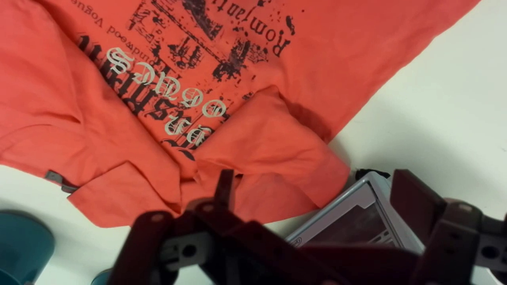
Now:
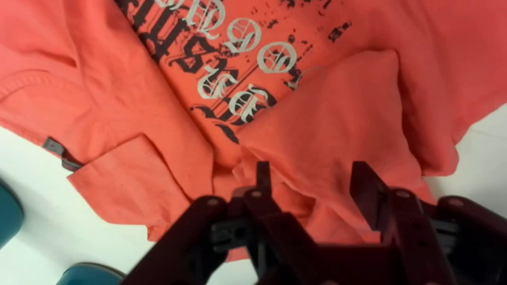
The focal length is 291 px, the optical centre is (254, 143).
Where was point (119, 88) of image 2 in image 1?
[112, 135]
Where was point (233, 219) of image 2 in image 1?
on the gripper
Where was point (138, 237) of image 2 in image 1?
hidden
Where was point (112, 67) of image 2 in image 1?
[106, 123]
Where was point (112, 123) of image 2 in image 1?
[106, 159]
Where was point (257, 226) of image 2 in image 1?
on the gripper
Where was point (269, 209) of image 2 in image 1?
on the gripper
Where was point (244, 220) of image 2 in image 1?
on the gripper
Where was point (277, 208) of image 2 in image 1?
on the gripper
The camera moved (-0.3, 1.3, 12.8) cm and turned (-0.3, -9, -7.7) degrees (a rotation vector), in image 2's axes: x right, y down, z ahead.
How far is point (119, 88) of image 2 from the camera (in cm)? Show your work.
Same point in image 1: (112, 135)
Lens distortion: small
Without the rotation = (112, 135) rotated by (0.3, 9, 7.7) degrees = (167, 119)
Disparity in x = 167 - 119 = 48 px
Pixels from centre = 167 - 254 = -87 px
Depth = (focal length * move right - pixels from centre * move ahead) / disparity = (291 * (-0.3) - (-87) * 12.8) / 48 = (-87.3 - (-1113.6)) / 48 = 1026.3 / 48 = 21.4 cm
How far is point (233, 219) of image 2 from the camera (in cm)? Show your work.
Same point in image 1: it moves with the camera, so can't triangulate
Depth: about 11.6 cm
